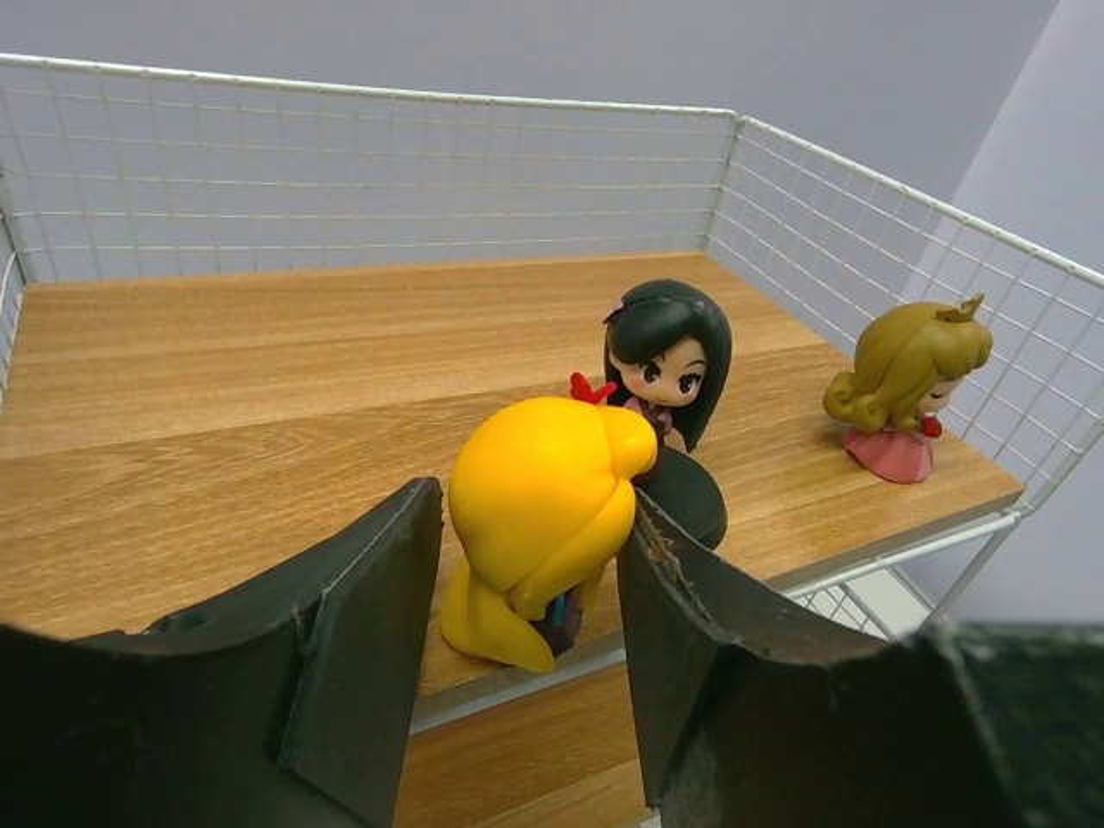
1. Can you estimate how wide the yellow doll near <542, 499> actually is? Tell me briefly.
Side to side, the width of the yellow doll near <542, 499> is about 3.2 cm.
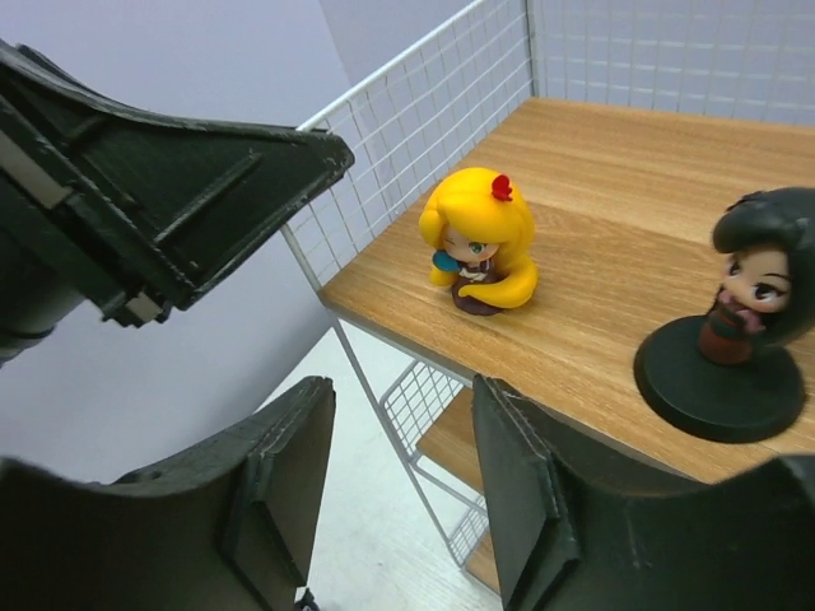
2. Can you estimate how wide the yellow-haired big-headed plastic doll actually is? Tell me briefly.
Side to side, the width of the yellow-haired big-headed plastic doll is about 3.6 cm.
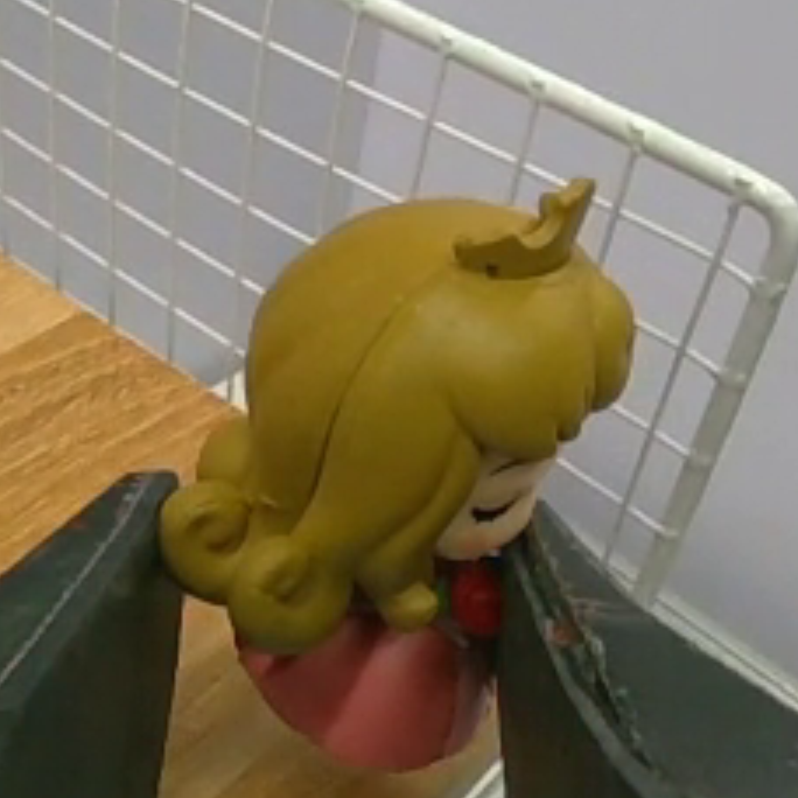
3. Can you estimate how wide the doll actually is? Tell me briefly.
Side to side, the width of the doll is about 2.9 cm.
